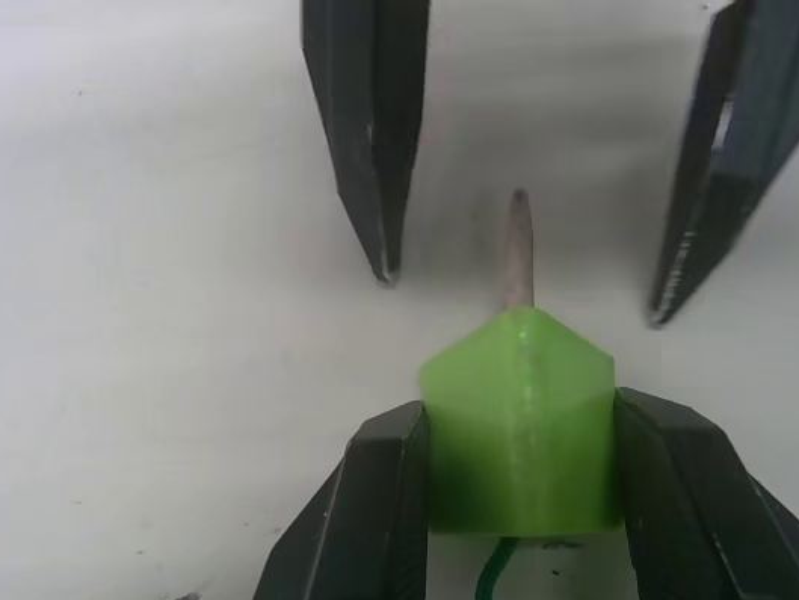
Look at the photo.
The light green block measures 0.028 m across.
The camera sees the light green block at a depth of 0.080 m.
